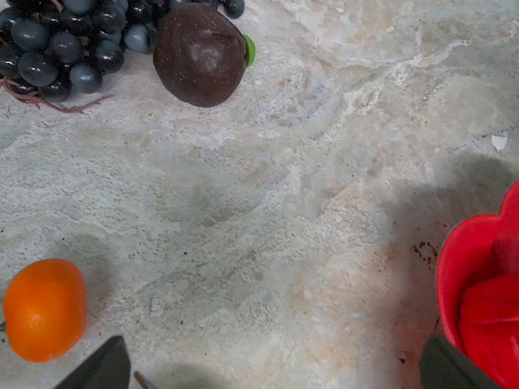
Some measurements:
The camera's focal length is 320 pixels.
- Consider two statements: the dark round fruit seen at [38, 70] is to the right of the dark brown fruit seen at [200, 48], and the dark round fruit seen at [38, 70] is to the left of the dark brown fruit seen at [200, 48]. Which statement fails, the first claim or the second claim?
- The first claim
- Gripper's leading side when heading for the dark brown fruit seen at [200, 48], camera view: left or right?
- Left
